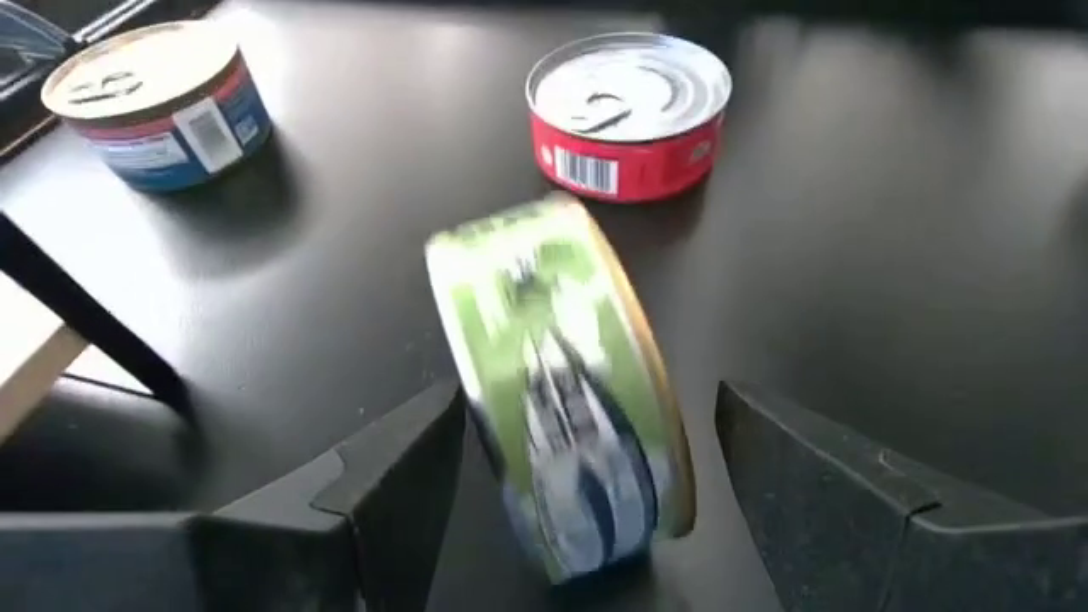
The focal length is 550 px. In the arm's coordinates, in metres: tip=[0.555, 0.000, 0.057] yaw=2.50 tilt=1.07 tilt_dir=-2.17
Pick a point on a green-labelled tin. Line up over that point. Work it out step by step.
Green-labelled tin: at (561, 400)
Where the gripper would land: (599, 407)
Gap right in the picture ≈ -0.006 m
Gap up in the picture ≈ -0.010 m
Picture right, in the arm's axes = (cos(yaw), sin(yaw)) = (cos(2.50), sin(2.50)) = (-0.801, 0.598)
Picture up, in the arm's axes = (-sin(yaw), cos(yaw)) = (-0.598, -0.801)
Move = gap right × picture right + gap up × picture up = -0.006 × (-0.801, 0.598) + (-0.010) × (-0.598, -0.801) = (0.011, 0.004) m
New position = tip + move = (0.555, 0.000) + (0.011, 0.004) = (0.566, 0.004) m
Distance to move = √(0.011² + 0.004²) = 0.012 m
Already lined up (within 0.02 m)? 0.012 < 0.02, so yes
